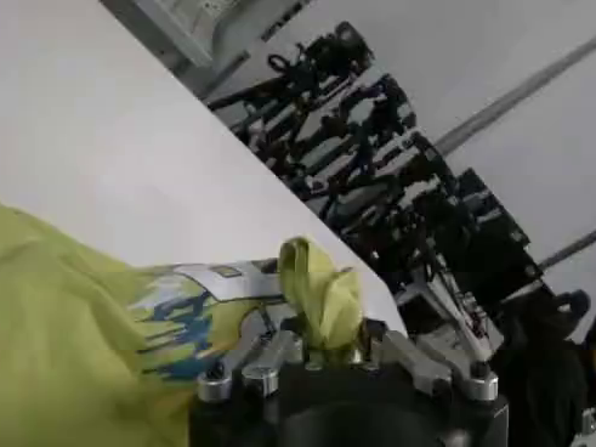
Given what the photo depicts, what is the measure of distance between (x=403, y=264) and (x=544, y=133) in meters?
1.07

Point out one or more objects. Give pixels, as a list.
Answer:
- T-shirt (32, 329)

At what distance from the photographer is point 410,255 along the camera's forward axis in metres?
1.61

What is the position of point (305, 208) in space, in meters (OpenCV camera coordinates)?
(0.014, -0.027, 0.708)

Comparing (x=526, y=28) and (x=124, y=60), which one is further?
(x=526, y=28)

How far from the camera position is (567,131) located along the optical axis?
6.492 feet

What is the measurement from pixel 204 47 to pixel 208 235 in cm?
69.2

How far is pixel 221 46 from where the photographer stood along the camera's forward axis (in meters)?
0.96

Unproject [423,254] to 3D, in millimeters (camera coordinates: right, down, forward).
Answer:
(502, 124, 1593)

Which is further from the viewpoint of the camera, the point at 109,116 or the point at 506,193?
the point at 506,193

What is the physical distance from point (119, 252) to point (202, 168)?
19.9 cm

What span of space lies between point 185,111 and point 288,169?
814 millimetres

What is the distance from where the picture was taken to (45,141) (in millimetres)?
298

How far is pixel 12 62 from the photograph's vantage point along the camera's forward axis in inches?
12.34

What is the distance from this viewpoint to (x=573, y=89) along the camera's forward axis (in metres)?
1.83

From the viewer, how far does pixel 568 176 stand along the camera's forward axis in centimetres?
217.0

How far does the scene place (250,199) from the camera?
21.25 inches
